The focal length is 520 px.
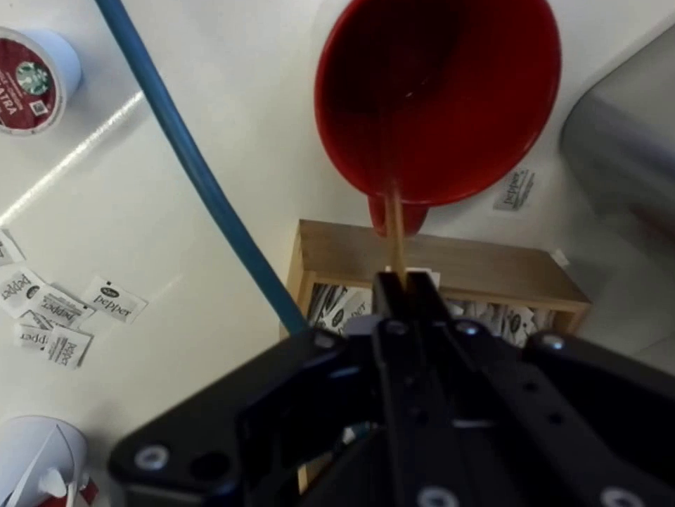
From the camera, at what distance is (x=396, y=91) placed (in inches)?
11.38

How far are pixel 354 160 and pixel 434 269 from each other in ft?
0.411

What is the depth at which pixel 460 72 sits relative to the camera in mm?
265

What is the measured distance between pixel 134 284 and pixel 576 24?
1.021 feet

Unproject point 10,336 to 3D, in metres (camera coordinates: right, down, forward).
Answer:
(-0.233, 0.060, 0.355)

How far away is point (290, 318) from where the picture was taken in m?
0.201

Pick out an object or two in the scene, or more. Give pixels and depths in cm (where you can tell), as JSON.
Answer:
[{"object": "red-lined mug", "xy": [439, 99], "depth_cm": 27.3}, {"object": "blue cable", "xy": [204, 186]}, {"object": "chopstick", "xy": [395, 228]}, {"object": "white cup", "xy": [17, 451], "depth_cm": 36.4}]

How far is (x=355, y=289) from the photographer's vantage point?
0.297 m

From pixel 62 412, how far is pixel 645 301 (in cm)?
46.4

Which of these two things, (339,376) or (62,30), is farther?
(62,30)

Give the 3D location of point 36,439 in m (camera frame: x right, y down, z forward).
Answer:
(-0.226, 0.140, 0.373)

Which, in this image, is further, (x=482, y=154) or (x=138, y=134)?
(x=138, y=134)

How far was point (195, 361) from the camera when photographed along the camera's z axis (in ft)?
1.269

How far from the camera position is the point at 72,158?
11.58 inches

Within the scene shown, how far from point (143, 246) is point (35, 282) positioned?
0.078m

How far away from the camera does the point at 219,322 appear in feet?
1.215

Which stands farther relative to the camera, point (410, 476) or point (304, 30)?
point (304, 30)

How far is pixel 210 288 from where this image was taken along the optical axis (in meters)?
0.354
